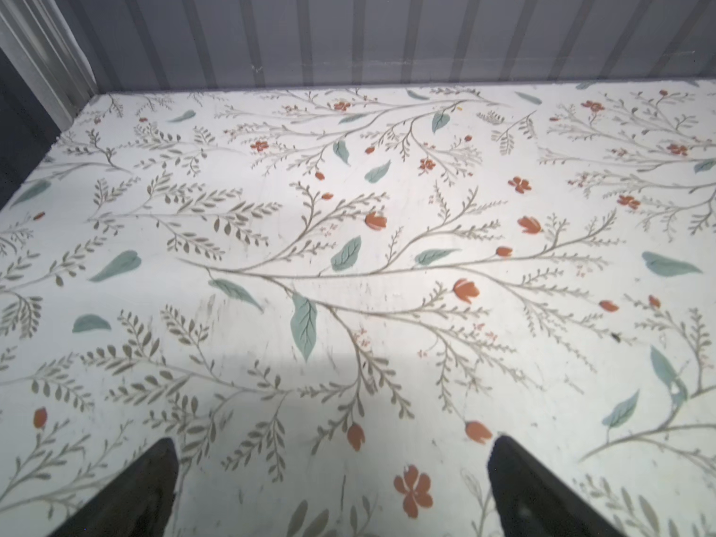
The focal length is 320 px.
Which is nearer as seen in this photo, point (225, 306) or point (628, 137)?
point (225, 306)

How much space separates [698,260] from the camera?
218 millimetres

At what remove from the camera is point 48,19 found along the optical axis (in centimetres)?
30.1

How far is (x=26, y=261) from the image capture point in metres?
0.194

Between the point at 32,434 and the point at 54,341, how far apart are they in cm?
4.7

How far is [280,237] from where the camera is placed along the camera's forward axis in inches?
8.46

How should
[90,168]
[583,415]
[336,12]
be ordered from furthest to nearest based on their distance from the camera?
[336,12] > [90,168] > [583,415]

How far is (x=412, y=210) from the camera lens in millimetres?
234

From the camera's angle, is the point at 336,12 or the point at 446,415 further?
the point at 336,12

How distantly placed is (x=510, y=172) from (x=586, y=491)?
0.200 meters

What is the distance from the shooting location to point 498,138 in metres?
0.287

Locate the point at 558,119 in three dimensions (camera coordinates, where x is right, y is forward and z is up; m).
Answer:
(0.180, 0.308, 0.126)

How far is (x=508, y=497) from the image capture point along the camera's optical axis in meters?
0.088

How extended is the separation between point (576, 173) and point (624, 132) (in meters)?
0.082

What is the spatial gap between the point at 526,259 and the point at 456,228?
0.153 feet

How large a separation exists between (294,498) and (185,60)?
41.3cm

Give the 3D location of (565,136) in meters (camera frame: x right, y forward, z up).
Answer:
(0.177, 0.292, 0.106)

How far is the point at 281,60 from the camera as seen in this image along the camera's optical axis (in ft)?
1.165

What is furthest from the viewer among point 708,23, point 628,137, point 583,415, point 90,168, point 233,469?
point 708,23

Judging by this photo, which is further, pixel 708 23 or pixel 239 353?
pixel 708 23

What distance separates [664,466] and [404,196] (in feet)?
0.620

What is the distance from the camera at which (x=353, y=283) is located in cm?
19.6

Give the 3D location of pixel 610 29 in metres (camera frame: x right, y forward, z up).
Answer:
(0.260, 0.356, 0.231)
